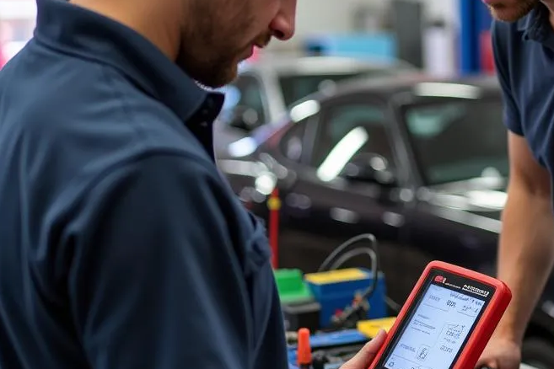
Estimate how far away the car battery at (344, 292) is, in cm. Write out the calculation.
Opposite edges: (312, 295), (384, 282)
True size ~ 19.7 cm
Apparent size = sqrt((384 - 312)**2 + (295 - 282)**2) = 73 px
Focal length ~ 1090 px
Depth = focal length * true size / apparent size = 1090 * 19.7 / 73 = 294.2 cm
